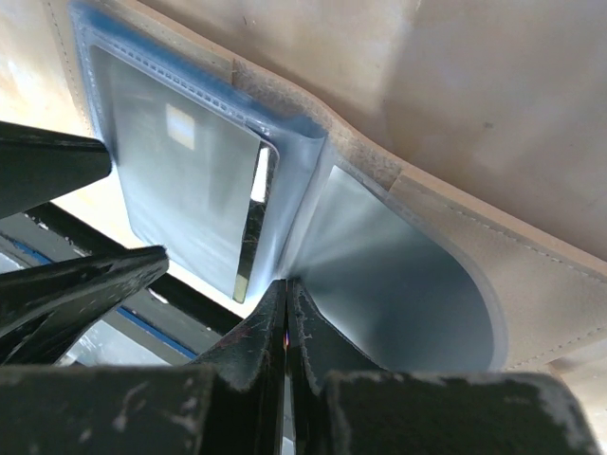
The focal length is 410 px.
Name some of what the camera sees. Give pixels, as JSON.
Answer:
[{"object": "clear sleeve", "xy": [390, 275]}]

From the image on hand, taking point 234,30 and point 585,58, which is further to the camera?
point 234,30

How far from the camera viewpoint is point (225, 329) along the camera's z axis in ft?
0.76

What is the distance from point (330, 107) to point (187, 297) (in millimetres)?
177

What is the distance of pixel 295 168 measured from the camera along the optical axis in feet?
0.32

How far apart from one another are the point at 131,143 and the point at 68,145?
0.02 meters

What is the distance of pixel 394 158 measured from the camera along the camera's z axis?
8.9 cm

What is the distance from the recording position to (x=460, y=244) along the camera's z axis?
95mm

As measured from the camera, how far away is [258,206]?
0.11 m

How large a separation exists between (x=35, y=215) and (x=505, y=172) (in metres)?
0.28

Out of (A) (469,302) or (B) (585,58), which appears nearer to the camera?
(B) (585,58)

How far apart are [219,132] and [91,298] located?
0.05 meters

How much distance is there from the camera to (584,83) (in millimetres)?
64

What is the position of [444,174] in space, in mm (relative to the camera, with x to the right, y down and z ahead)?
(30, -11, 87)

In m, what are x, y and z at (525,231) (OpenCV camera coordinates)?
(0.046, 0.001, 0.086)

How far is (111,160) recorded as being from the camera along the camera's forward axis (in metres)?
0.14

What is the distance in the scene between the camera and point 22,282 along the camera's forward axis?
0.265 ft
